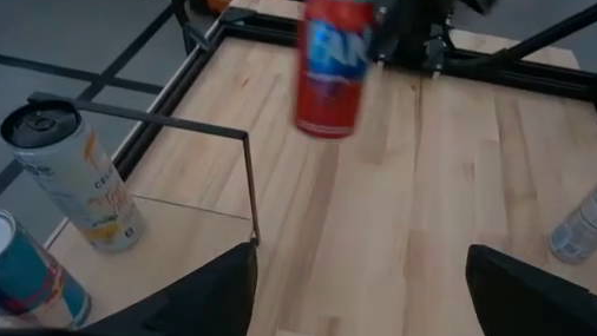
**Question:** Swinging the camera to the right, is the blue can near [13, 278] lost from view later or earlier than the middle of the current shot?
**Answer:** earlier

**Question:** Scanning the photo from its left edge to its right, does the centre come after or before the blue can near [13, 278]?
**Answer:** after

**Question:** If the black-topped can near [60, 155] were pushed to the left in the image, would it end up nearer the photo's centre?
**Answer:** no

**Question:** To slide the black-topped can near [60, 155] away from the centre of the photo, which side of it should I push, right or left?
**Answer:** right

